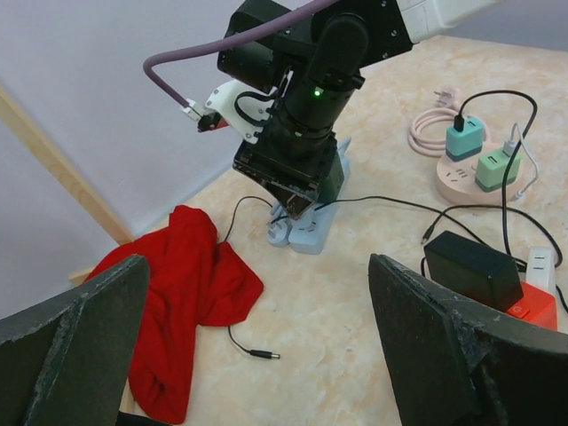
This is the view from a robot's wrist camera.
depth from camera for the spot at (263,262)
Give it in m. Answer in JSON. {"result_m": 0.558}
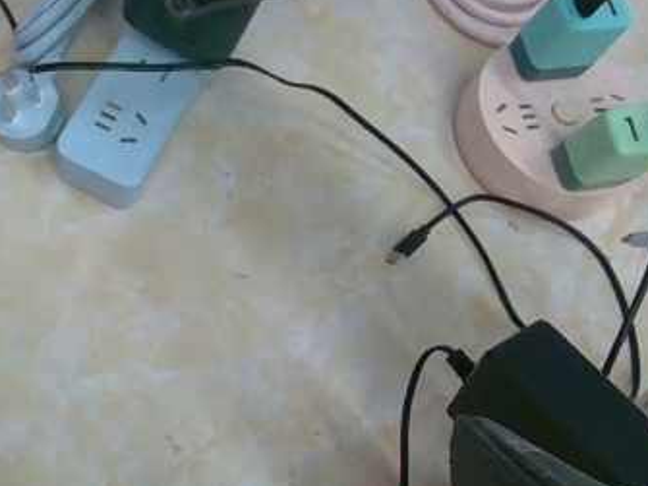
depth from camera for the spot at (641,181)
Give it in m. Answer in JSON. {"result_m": 0.515}
